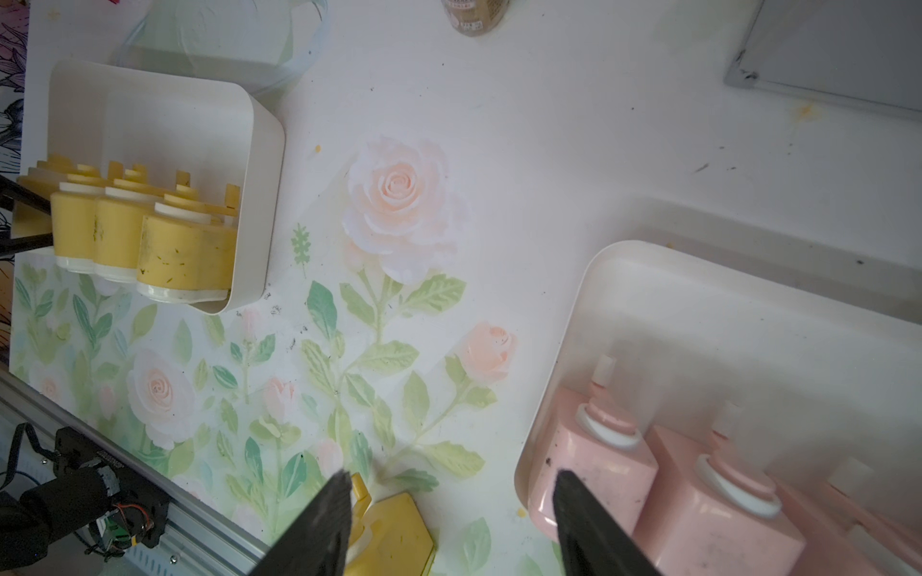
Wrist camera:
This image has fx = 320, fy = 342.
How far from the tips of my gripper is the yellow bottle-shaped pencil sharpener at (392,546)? 0.210 m
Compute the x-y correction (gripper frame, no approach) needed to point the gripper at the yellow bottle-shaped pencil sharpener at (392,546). left by 0.049 m, down by 0.187 m
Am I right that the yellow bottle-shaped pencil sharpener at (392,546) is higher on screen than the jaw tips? no
